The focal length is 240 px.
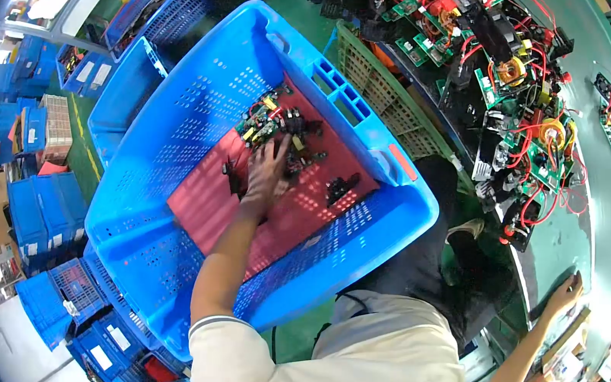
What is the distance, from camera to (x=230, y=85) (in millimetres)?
405

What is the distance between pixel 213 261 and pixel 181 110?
0.858 ft

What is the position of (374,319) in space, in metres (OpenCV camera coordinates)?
(0.124, 0.233, 0.370)

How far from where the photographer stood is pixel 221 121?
500 millimetres

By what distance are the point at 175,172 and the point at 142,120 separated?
25.1cm

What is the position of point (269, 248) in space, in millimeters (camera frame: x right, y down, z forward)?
(-94, 149, 597)

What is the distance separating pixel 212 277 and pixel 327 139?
1.210 ft

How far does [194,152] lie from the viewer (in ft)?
1.723

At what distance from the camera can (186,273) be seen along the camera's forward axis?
539 mm

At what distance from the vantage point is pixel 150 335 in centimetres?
35.9

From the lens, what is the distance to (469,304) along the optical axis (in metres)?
0.427

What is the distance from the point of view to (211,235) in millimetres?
641

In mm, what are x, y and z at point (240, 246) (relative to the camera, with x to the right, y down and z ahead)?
(-114, 97, 397)

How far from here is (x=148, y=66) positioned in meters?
0.709

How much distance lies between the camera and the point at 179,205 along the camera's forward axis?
61.6 cm

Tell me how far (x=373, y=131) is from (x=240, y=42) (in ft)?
0.814
